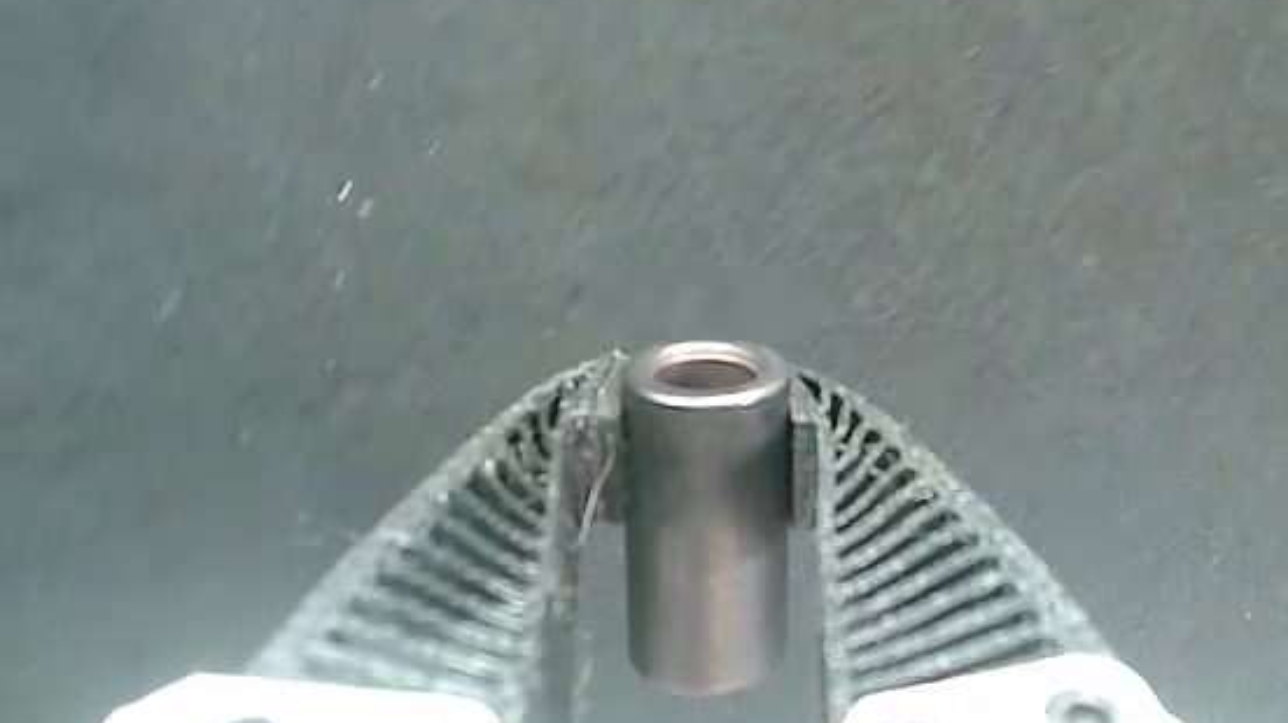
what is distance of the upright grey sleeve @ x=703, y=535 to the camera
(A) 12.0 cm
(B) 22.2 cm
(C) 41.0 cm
(A) 12.0 cm
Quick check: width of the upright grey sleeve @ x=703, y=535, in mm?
20 mm.
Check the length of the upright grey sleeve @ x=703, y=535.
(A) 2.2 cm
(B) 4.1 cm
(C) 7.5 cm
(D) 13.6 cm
(B) 4.1 cm
